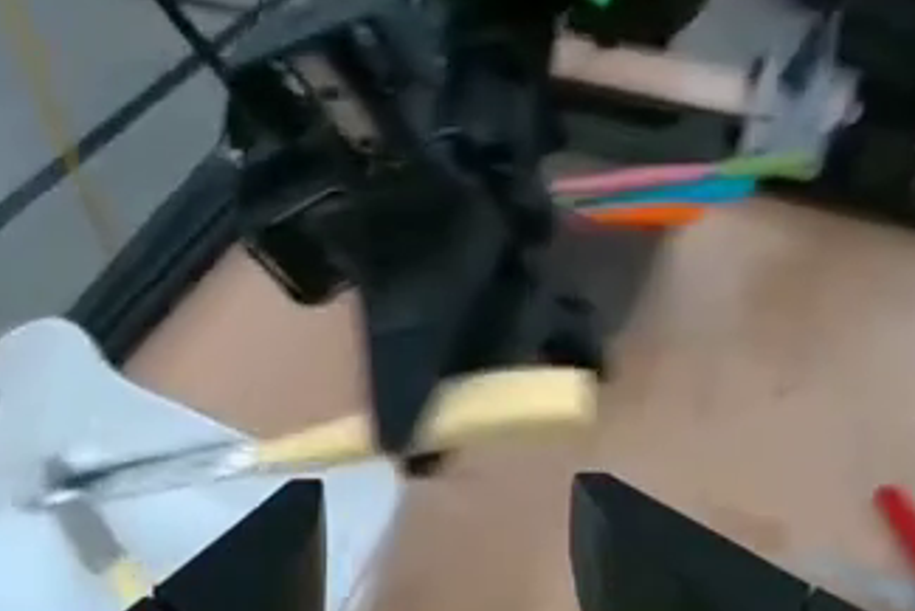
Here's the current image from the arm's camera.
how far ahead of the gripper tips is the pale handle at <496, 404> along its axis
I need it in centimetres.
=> That'd be 12 cm.
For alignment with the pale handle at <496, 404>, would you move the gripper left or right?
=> It's right for the pale handle at <496, 404>.
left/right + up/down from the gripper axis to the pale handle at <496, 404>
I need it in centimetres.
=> Shift 3 cm to the right and 4 cm down.
